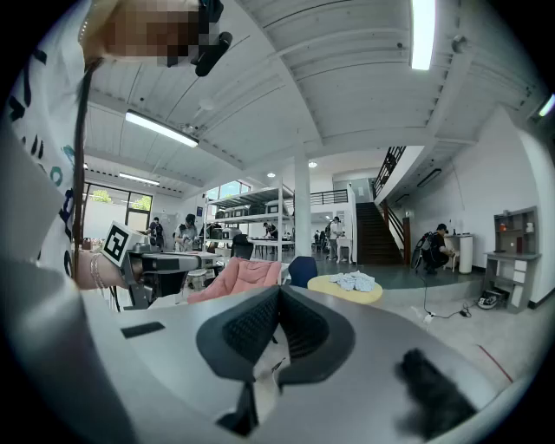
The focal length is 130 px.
The camera is separated from the table garment @ (355, 280) by 0.87 m.
Between the spot at (372, 290) and the spot at (217, 252), the one lying at greater depth is the spot at (217, 252).
In this image, the depth of the spot at (271, 190) is roughly 2.02 m.
From the viewpoint of this photo, the spot at (336, 277) is 1.06 m away.
